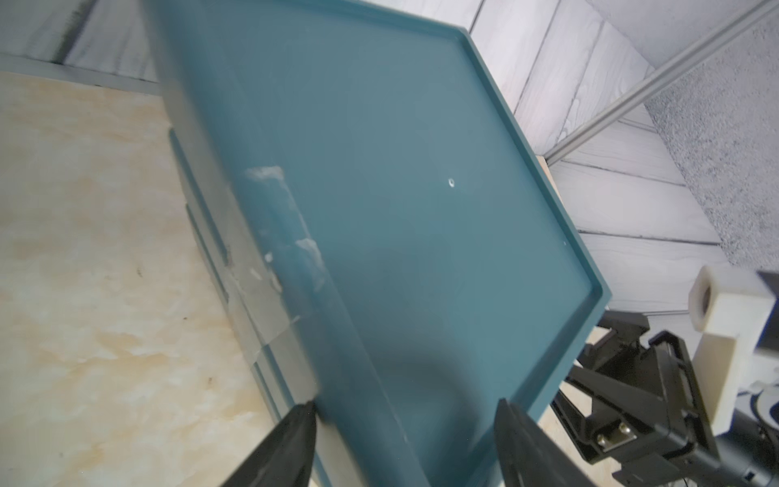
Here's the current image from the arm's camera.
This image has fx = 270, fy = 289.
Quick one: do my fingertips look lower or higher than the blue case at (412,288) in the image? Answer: lower
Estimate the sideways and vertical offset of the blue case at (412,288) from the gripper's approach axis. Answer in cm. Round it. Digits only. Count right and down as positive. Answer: [1, -3]
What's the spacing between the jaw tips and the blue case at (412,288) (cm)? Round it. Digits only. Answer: 4
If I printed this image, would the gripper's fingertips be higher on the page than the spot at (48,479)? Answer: yes
